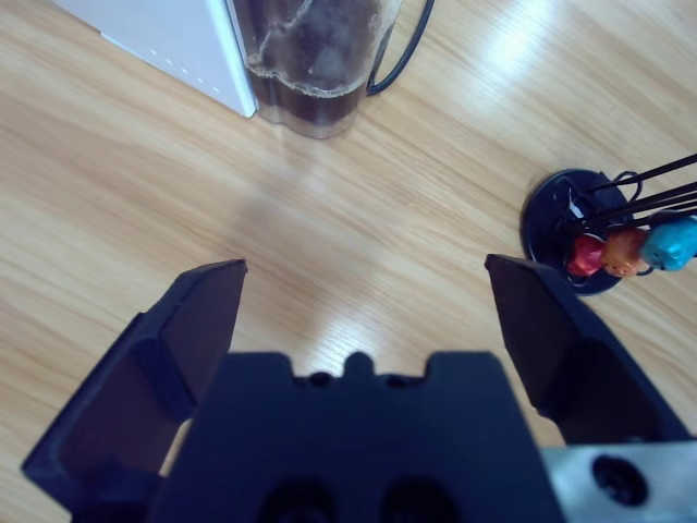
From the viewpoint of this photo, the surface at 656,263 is 19.0 cm away.
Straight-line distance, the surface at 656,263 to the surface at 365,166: 20.1 cm.
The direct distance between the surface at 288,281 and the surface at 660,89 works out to 40.2 cm.
